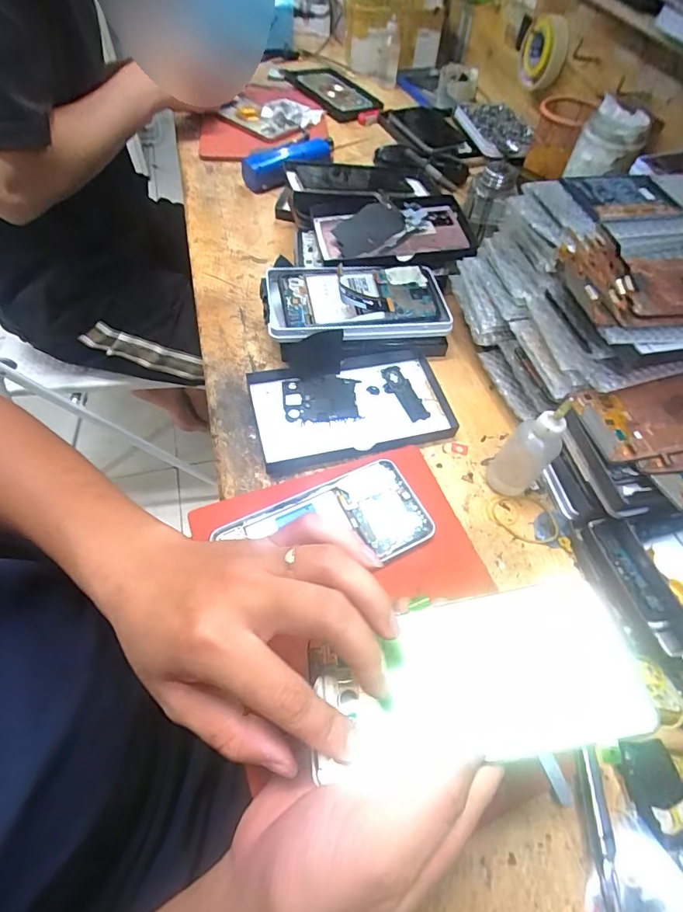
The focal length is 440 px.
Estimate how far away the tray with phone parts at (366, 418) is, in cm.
41.2
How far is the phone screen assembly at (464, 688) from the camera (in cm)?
22.2
